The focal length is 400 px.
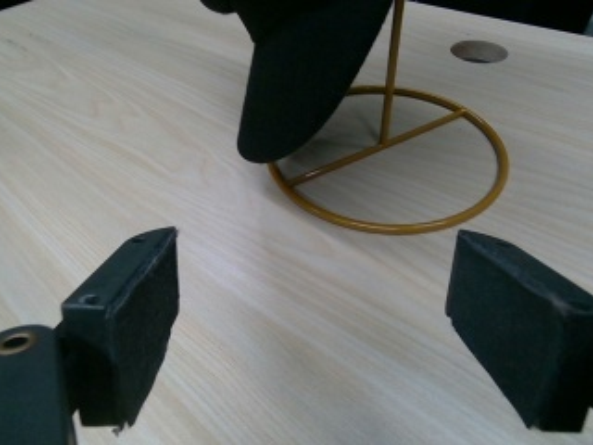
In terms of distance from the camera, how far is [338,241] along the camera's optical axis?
22.7cm

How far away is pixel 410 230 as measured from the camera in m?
0.229

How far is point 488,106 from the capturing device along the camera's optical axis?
12.50 inches

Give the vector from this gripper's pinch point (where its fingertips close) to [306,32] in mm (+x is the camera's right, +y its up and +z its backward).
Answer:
(1, 77, -37)

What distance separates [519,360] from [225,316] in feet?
0.476

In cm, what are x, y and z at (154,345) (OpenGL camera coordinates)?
(-2.9, -2.5, -8.0)

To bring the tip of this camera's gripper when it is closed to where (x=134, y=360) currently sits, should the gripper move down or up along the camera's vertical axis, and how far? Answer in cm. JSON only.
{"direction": "down", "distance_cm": 1.9}

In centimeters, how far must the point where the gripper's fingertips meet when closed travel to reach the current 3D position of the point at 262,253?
11.3

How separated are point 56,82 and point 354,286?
0.348 meters

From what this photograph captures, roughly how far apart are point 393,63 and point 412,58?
15.4cm

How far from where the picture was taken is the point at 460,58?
0.373 metres

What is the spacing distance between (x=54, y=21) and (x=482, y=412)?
0.592 metres

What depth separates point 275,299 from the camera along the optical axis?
7.97 inches

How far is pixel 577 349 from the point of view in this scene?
0.214 ft

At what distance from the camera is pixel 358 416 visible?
0.537ft

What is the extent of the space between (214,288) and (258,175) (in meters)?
0.091

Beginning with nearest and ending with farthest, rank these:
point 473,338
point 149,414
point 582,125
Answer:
point 473,338, point 149,414, point 582,125

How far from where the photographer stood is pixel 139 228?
0.779 feet

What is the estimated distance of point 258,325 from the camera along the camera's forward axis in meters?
0.192

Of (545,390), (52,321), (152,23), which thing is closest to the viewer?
(545,390)

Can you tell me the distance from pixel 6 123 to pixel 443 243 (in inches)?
13.89

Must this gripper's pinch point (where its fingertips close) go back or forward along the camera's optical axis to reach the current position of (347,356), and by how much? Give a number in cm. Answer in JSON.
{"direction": "forward", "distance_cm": 6.9}

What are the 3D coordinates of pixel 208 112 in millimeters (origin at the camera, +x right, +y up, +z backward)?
(-71, 89, -323)

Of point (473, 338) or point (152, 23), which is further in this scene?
point (152, 23)

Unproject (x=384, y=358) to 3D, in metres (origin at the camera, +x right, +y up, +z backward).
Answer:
(0.039, -0.060, -0.180)

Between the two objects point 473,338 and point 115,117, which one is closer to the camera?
point 473,338

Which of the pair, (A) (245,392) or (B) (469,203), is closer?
(A) (245,392)
